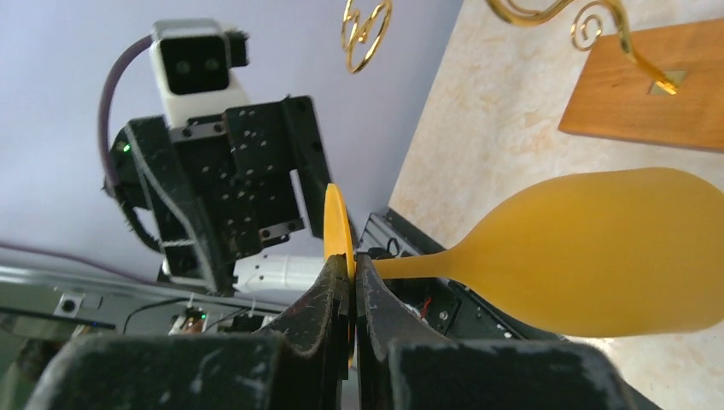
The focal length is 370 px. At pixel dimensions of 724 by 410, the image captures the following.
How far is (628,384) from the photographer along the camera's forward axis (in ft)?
1.156

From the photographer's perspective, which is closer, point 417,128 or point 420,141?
point 420,141

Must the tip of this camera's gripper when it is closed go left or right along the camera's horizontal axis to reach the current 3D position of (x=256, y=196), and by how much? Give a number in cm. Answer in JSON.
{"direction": "left", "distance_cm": 7.0}

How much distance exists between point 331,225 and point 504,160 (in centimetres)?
48.2

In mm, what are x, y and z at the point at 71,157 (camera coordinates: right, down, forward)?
(-547, -94, 685)

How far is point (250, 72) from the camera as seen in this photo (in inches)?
29.33

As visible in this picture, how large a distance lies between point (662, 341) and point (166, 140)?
1.453ft

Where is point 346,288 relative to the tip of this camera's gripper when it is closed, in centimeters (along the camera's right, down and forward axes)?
(0.0, 0.2, -4.7)

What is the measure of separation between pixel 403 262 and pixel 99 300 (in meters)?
0.830

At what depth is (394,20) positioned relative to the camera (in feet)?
2.654

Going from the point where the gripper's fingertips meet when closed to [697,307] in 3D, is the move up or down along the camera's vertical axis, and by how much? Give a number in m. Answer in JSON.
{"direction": "down", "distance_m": 0.020}

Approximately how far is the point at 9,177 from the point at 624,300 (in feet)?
2.994

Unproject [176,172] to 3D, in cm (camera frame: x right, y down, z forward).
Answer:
(-10.6, -2.0, 20.9)

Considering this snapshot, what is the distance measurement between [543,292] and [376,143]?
75.8 cm

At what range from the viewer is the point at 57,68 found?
63.9 cm

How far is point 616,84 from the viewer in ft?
1.363

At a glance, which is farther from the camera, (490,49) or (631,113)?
(490,49)

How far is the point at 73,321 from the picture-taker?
0.636 meters

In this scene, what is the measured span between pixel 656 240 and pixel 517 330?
36.8 cm

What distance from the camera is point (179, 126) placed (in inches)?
9.62

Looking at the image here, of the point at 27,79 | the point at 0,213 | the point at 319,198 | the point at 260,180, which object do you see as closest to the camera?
the point at 319,198

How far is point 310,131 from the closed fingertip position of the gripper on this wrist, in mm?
128

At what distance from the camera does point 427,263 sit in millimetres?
161

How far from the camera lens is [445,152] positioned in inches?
28.32

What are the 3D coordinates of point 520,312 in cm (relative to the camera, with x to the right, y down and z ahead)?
(6.6, 4.4, 15.4)

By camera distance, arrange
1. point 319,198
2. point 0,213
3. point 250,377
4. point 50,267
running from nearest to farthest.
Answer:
point 250,377 < point 319,198 < point 0,213 < point 50,267

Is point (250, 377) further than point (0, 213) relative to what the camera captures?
No
